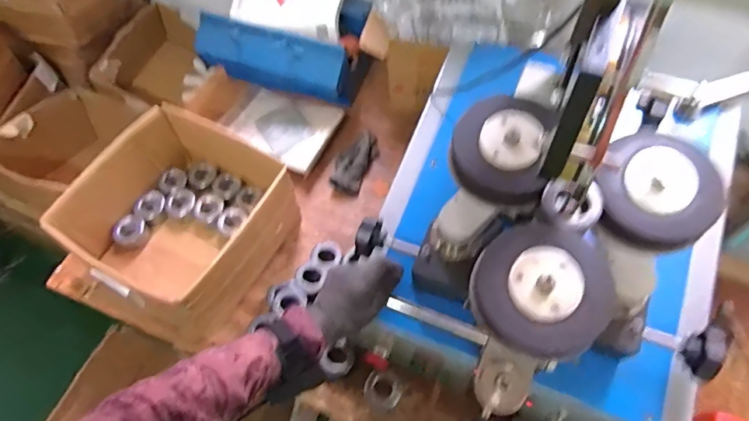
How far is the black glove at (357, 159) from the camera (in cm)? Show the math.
Edges: (370, 132), (338, 192)
Physical span: about 15.5 cm
Span in pixels = sqrt((370 - 338)^2 + (192 - 132)^2) = 68 px
Focal length: about 480 px
Depth = focal length * physical span / span in pixels = 480 * 15.5 / 68 = 109.4 cm
